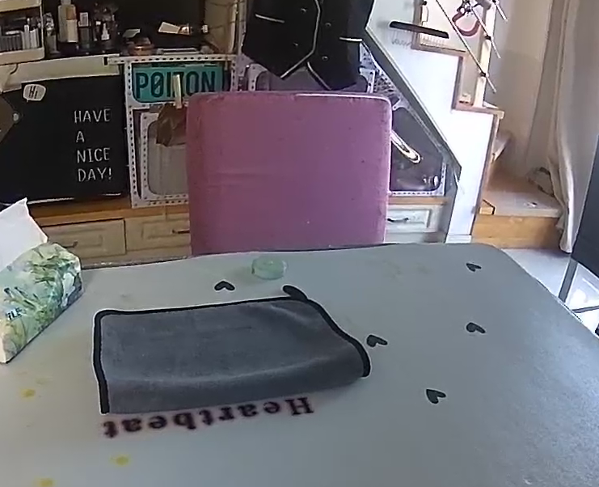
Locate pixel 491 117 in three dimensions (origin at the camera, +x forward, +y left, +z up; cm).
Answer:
(265.8, -88.5, 60.6)

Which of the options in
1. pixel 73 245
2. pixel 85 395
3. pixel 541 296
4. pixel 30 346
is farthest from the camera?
pixel 73 245

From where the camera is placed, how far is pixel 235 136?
6.778ft

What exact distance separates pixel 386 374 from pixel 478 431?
0.132m

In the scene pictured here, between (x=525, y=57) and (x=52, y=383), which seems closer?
(x=52, y=383)

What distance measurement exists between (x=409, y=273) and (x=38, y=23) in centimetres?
179.2

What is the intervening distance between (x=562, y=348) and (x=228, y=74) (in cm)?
172.8

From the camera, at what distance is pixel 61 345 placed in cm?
68.3

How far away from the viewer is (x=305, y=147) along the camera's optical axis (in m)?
2.176

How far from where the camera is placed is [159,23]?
2.426m

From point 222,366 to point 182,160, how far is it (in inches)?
67.09

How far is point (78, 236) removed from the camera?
7.440 feet

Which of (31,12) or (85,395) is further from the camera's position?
(31,12)

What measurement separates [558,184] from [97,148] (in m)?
2.341

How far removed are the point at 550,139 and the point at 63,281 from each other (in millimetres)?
3048

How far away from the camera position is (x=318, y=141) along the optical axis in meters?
2.191

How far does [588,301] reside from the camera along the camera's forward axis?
8.082ft

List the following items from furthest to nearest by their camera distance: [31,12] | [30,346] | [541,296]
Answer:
1. [31,12]
2. [541,296]
3. [30,346]

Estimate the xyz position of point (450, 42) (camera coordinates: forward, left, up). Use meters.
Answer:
(2.427, -0.655, 0.873)

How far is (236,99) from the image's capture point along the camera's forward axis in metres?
2.029

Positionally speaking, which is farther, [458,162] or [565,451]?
[458,162]

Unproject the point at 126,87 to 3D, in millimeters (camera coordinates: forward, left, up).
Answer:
(2110, 605, 591)

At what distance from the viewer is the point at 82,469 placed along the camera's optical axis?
511 millimetres
